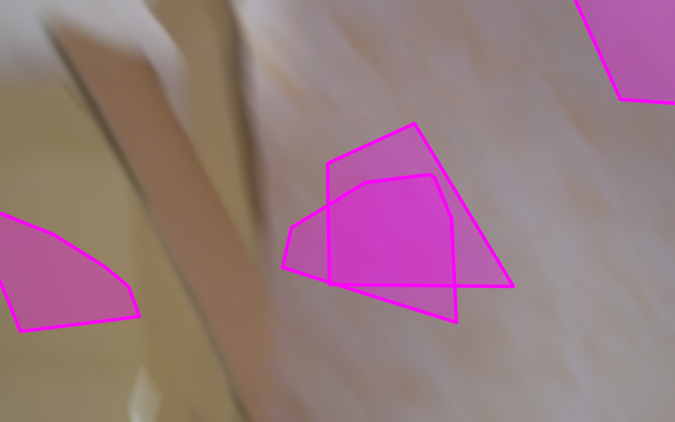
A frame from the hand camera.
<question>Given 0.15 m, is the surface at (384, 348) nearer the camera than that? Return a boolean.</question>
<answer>False</answer>
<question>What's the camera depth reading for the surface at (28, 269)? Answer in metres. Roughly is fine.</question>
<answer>About 0.28 m</answer>
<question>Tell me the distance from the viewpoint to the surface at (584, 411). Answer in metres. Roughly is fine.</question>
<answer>About 0.31 m</answer>
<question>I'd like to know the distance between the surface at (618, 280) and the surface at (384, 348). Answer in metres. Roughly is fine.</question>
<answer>About 0.15 m</answer>
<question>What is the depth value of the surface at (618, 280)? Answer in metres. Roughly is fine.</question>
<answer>About 0.31 m</answer>
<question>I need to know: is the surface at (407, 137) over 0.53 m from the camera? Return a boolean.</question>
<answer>False</answer>
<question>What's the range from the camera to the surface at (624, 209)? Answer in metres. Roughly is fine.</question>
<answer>About 0.31 m</answer>
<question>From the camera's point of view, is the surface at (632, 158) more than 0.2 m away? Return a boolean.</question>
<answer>True</answer>
